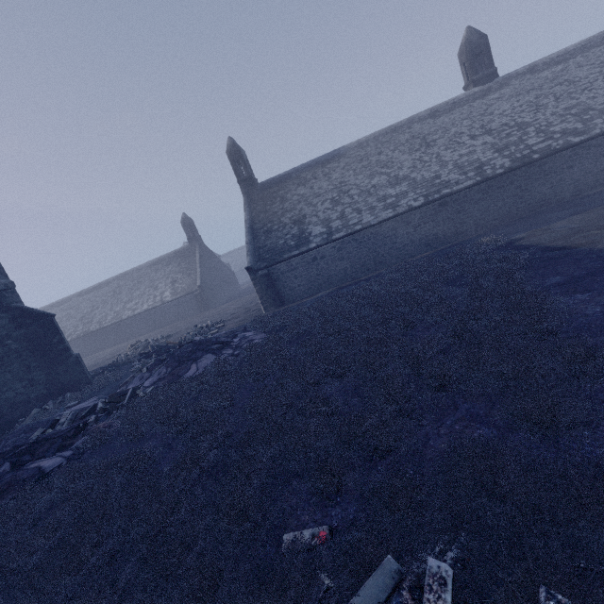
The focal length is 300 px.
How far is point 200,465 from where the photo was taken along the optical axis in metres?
5.62

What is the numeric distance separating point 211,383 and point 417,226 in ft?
49.5

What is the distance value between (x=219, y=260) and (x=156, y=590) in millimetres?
45125

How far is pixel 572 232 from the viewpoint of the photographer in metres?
11.4

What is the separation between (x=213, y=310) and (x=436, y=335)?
1204 inches

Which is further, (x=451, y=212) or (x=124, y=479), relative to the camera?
(x=451, y=212)

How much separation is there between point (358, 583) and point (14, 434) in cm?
1470

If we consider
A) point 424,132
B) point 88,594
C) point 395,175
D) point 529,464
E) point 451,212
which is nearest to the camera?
point 529,464

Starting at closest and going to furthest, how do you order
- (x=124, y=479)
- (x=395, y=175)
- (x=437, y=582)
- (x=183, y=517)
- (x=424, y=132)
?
(x=437, y=582)
(x=183, y=517)
(x=124, y=479)
(x=395, y=175)
(x=424, y=132)

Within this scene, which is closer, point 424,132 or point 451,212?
point 451,212

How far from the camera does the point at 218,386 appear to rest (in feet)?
29.8

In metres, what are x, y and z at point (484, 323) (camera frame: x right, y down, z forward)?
(4.02, 0.47, 6.65)

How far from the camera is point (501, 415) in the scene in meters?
4.40

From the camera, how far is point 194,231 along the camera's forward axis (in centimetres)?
4200

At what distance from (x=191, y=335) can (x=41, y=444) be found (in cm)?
1116

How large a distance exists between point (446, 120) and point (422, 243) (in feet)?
33.3

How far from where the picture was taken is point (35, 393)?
52.0 ft

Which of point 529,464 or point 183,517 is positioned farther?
point 183,517

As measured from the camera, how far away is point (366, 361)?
6.87 m

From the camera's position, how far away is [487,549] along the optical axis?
251 cm

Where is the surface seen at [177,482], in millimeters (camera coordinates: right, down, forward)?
(-2130, 3102, 5184)

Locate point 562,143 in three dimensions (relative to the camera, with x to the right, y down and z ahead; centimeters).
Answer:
(1462, -886, 1692)

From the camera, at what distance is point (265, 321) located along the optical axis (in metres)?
15.7
